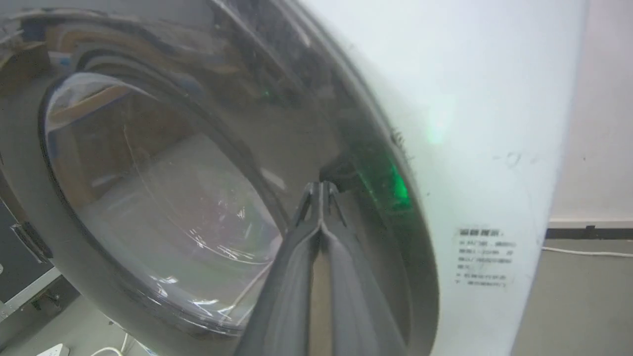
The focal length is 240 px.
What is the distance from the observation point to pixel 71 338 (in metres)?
0.714

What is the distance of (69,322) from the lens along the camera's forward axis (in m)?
0.779

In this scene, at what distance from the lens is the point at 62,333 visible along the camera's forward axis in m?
0.736

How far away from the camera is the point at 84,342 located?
68.9cm

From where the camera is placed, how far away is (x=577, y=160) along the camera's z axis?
56.8cm

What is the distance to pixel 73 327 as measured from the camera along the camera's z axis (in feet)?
2.482

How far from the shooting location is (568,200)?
61.6cm
